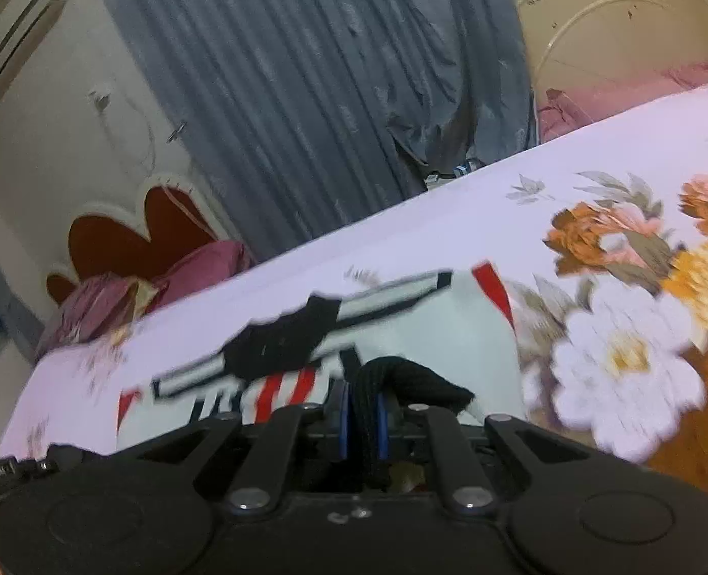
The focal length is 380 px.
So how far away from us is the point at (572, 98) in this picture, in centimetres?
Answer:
Estimated at 121.3 centimetres.
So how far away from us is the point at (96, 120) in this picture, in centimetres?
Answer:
Estimated at 137.2 centimetres.
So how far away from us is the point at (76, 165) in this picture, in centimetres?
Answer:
Estimated at 147.8 centimetres.
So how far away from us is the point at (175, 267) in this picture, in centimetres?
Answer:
Estimated at 172.4 centimetres.
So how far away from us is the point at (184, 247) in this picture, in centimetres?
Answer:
Estimated at 169.8 centimetres.
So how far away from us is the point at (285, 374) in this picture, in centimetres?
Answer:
Estimated at 35.5 centimetres.
